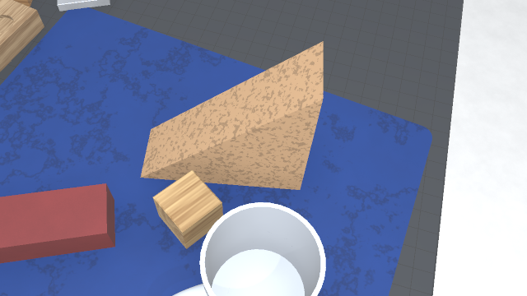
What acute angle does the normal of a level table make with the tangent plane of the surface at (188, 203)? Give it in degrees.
90 degrees.

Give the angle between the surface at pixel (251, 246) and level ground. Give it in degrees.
89 degrees.

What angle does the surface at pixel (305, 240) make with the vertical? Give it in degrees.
0 degrees.

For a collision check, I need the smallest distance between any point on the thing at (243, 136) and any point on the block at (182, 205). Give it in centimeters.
0.7 cm.

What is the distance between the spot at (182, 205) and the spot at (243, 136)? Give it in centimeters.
6.9 cm.

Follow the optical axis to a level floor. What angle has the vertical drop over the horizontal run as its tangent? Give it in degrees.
59 degrees.

